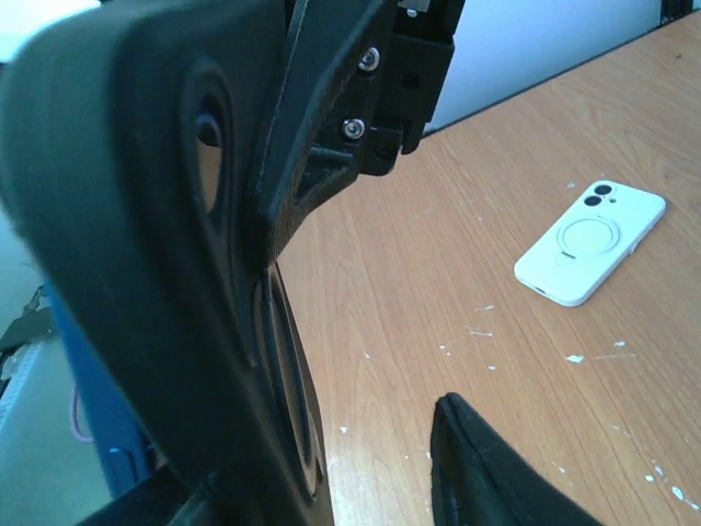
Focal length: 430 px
the phone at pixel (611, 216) sideways correction ... right by 259 mm
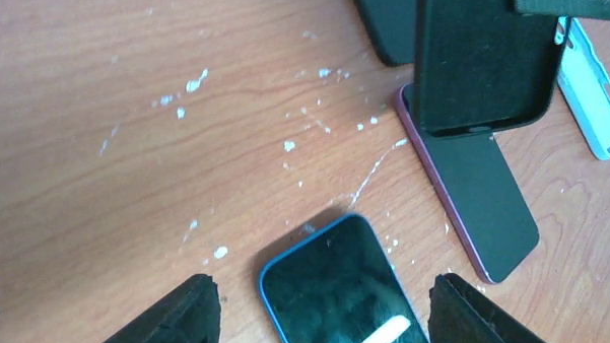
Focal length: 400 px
the light blue case at pixel (588, 88) sideways correction ... right by 269 mm
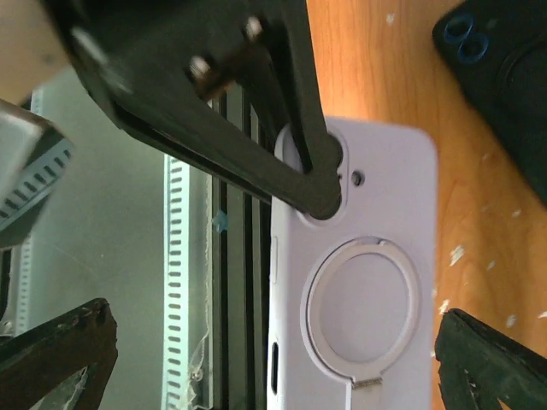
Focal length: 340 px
the black phone case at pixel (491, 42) sideways correction ... right by 130 mm
